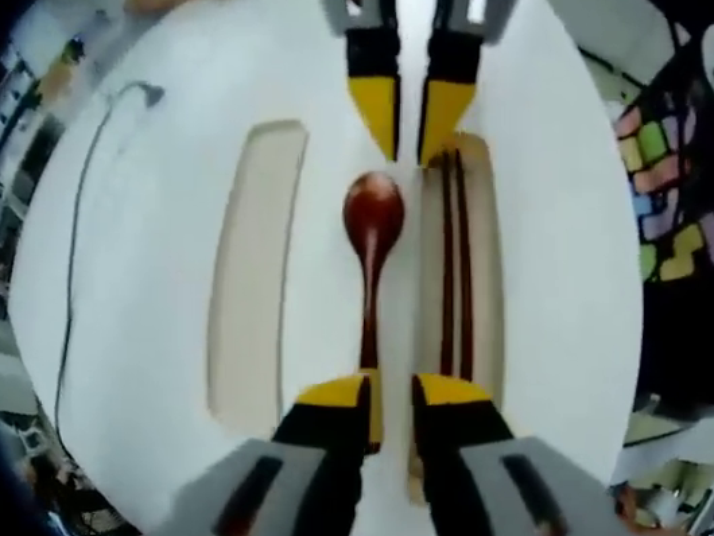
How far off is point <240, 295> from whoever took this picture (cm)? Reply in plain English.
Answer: It's roughly 18.0 cm from the lens.
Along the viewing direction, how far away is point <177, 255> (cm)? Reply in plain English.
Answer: I'd estimate 19.7 cm.
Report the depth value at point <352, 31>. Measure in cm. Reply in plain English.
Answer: Point <352, 31> sits about 8.6 cm away.
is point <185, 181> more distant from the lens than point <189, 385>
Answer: Yes
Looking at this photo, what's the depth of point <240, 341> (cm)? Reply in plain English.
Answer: Around 17.2 cm.
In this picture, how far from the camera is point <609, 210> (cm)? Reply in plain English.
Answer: Approximately 16.0 cm.
